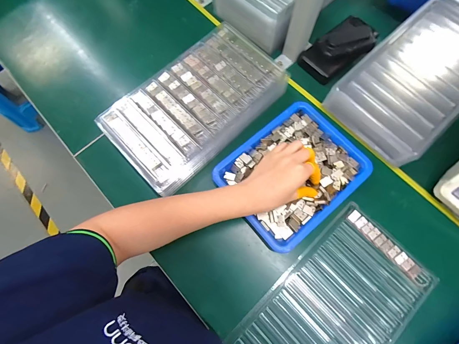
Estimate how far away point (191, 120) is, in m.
0.391
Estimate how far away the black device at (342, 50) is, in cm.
46.4
